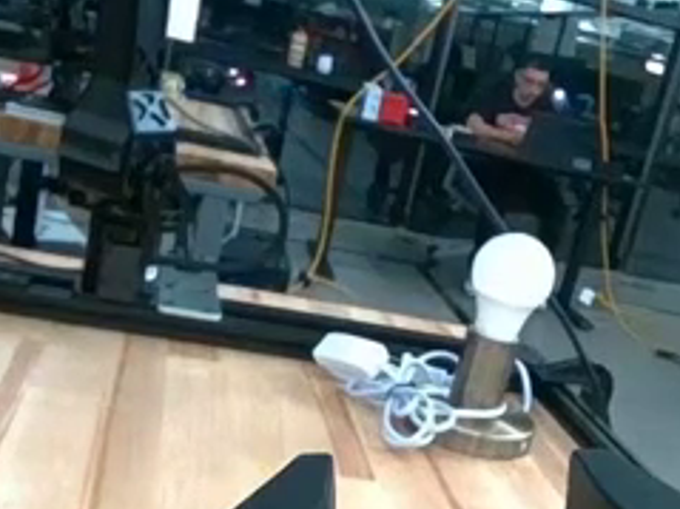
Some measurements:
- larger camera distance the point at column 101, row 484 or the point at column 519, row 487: point at column 519, row 487
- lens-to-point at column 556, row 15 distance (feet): 14
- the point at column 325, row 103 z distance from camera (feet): 14
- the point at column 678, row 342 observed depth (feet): 15
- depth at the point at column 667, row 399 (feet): 12
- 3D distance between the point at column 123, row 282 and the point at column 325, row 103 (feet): 12
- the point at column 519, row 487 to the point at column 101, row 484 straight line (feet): 1
